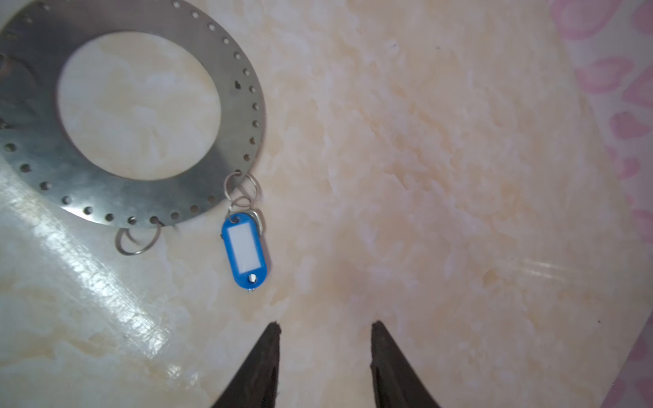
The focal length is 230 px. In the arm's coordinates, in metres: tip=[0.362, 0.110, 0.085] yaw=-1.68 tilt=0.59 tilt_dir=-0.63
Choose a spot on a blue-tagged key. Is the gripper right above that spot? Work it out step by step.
Blue-tagged key: at (245, 254)
Where the gripper would land: (293, 282)
Error right in the image ~ -0.034 m
Error up in the image ~ 0.021 m
Image right, in the arm's axes = (cos(yaw), sin(yaw)) = (cos(-1.68), sin(-1.68)) = (-0.109, -0.994)
Image up, in the arm's axes = (-sin(yaw), cos(yaw)) = (0.994, -0.109)
Move = error right * image right + error up * image up = -0.034 * (-0.109, -0.994) + 0.021 * (0.994, -0.109) = (0.025, 0.032) m
New position = tip + move = (0.362, 0.110) + (0.025, 0.032) = (0.387, 0.142) m
Distance to move = sqrt(0.025**2 + 0.032**2) = 0.041 m
Lined up (within 0.02 m)? 0.041 >= 0.02, so no
